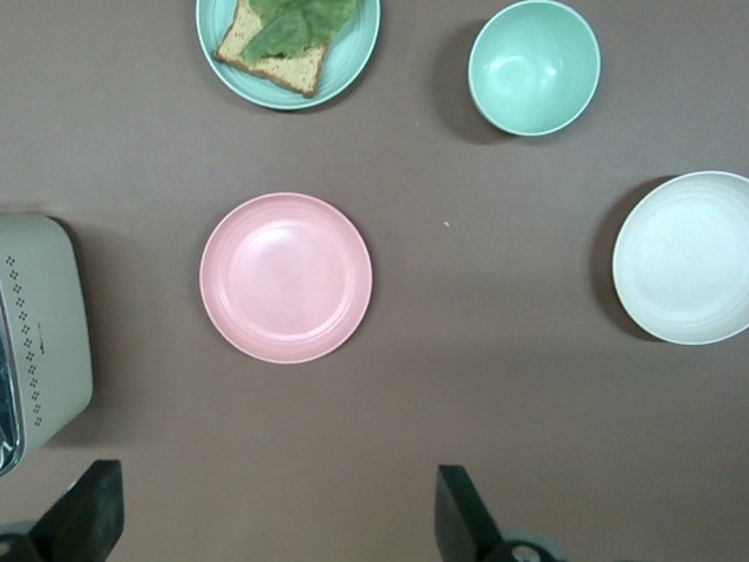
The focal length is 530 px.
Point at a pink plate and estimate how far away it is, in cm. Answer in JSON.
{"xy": [286, 278], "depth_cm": 63.1}
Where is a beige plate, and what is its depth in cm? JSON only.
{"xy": [687, 256], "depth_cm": 60.0}
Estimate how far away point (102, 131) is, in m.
0.613
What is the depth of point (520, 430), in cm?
65.1
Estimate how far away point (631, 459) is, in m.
0.653
